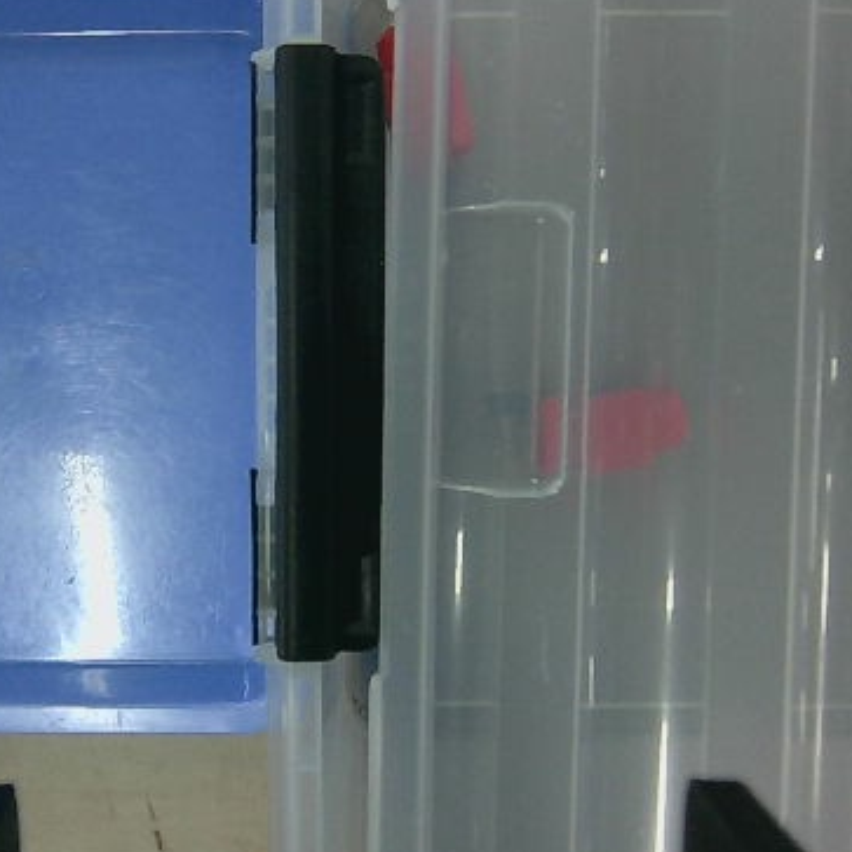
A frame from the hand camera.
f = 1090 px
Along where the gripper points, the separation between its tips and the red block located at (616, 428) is 17 centimetres.
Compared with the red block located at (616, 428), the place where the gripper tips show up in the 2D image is lower.
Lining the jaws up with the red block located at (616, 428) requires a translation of 9 centimetres right and 3 centimetres up.
